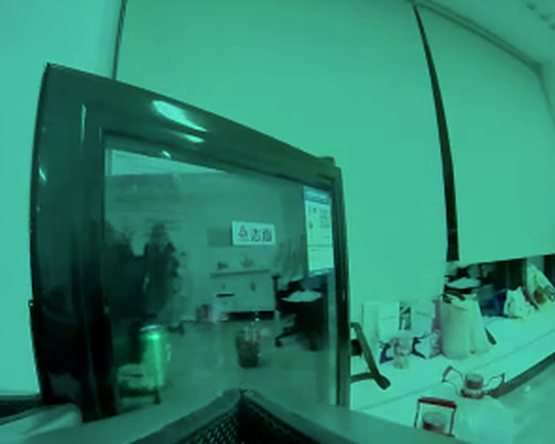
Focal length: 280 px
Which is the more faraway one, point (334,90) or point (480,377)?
point (334,90)

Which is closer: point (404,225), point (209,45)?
point (209,45)

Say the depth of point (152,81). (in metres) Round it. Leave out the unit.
1.1

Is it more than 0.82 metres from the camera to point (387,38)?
yes

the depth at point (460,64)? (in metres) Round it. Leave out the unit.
1.8

